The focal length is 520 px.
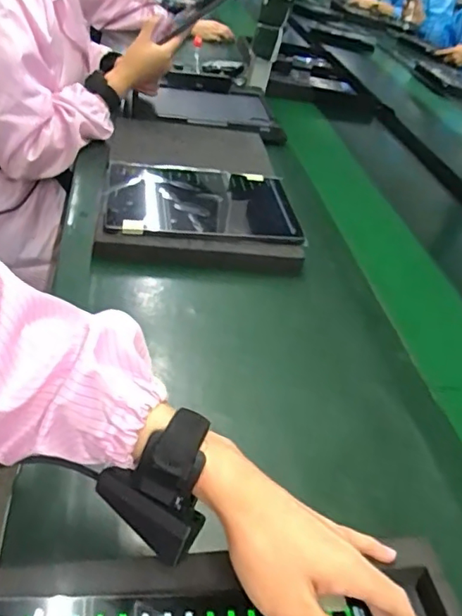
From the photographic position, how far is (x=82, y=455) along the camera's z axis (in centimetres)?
33.0

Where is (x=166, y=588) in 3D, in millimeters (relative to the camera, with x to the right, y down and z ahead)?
(-40, 170, 336)

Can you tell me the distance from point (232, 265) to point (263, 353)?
0.443 ft

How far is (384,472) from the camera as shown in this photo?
0.470 m

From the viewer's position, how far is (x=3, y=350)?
294mm

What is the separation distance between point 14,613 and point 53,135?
66.8cm

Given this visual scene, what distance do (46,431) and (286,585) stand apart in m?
0.156

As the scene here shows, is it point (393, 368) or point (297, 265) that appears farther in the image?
point (297, 265)

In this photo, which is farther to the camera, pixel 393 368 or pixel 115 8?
pixel 115 8

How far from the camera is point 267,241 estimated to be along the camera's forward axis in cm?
66.6

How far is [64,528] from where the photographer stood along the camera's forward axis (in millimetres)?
405

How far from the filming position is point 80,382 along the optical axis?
0.294 meters

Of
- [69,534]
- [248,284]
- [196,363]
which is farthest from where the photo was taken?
[248,284]

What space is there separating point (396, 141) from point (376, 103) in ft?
0.381

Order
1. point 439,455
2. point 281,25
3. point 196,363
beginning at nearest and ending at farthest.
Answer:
point 439,455 → point 196,363 → point 281,25

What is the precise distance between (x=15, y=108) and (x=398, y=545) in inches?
27.67

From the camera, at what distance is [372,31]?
6.704ft

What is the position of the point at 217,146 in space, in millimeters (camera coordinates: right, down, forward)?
(-23, -275, 867)

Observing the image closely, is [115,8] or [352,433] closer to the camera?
[352,433]

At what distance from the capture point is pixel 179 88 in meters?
1.055

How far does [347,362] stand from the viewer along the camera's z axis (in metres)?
0.566

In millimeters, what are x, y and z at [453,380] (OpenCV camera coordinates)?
(248, 79, 612)

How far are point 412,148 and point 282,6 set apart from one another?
1.420 ft
